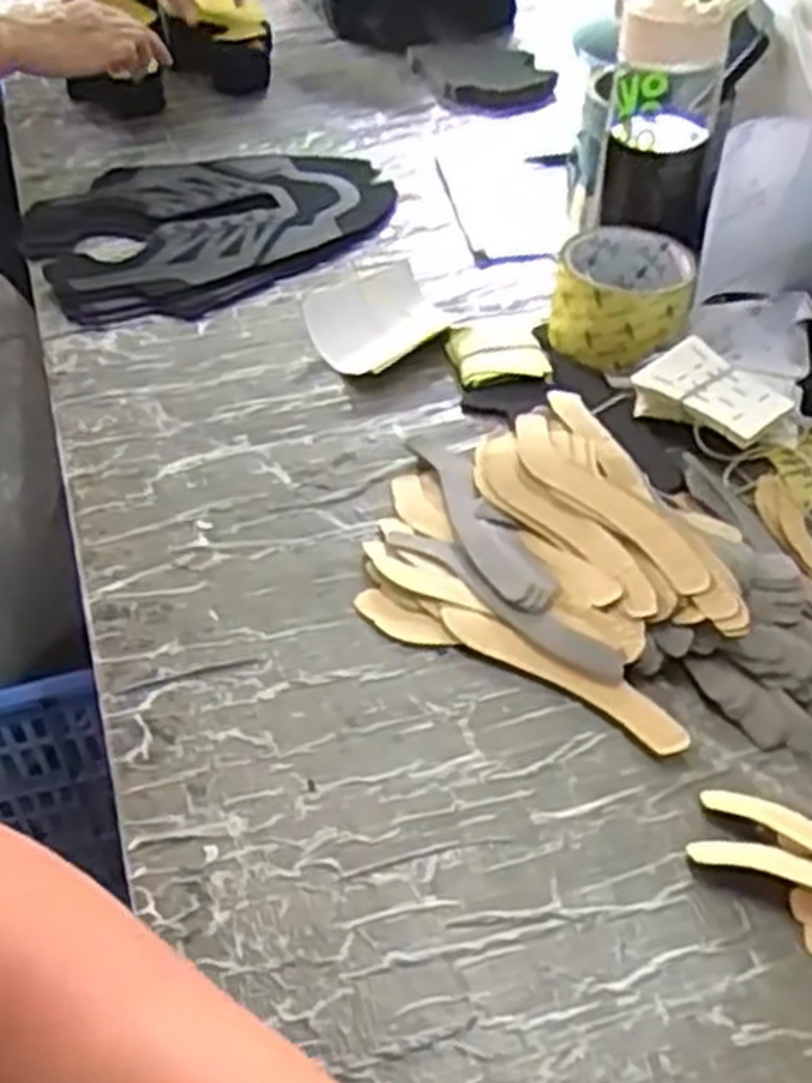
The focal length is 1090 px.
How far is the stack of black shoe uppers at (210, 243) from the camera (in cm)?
89.8
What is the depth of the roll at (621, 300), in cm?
71.9
